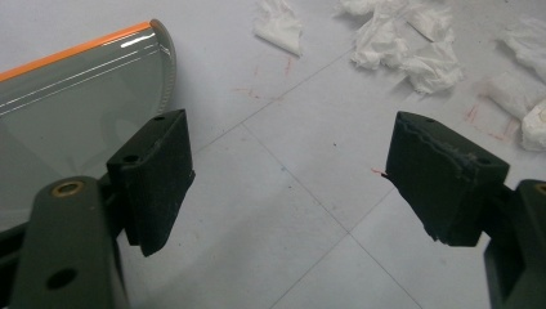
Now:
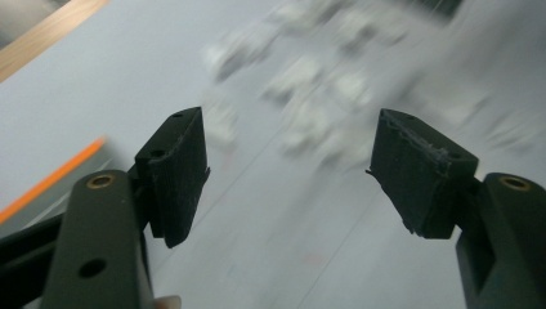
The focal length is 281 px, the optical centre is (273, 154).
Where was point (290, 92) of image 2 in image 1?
[367, 15]
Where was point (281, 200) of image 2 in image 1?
[348, 112]
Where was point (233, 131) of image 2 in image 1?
[298, 42]
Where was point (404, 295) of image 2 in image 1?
hidden
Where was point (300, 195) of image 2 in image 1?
[370, 111]
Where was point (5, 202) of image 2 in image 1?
[23, 61]
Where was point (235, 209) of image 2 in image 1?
[293, 111]
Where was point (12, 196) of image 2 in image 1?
[32, 56]
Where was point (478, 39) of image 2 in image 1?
out of view
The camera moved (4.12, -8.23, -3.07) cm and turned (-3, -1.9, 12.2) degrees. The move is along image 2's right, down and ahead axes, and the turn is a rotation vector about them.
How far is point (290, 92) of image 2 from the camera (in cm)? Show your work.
Same point in image 1: (367, 15)
Lens distortion: small
Corrected for the turn = (367, 15) rotated by (3, 1.9, -12.2) degrees = (346, -24)
Parallax in y = -24 − 92 = -116 px
Pixels from centre = -24 − 154 = -178 px
Depth = (focal length × move down − pixels from centre × move ahead) / parallax = (281 × (-8.23) − (-178) × (-3.07)) / (-116) = (-2312.63 − 546.46) / (-116) = -2859.09 / (-116) = 24.6 cm
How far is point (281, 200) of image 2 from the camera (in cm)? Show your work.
Same point in image 1: (348, 112)
Lens distortion: small
Corrected for the turn = (348, 112) rotated by (3, 1.9, -12.2) degrees = (346, 80)
Parallax in y = 80 − 200 = -120 px
Pixels from centre = 80 − 154 = -74 px
Depth = (focal length × move down − pixels from centre × move ahead) / parallax = (281 × (-8.23) − (-74) × (-3.07)) / (-120) = (-2312.63 − 227.18) / (-120) = -2539.81 / (-120) = 21.2 cm
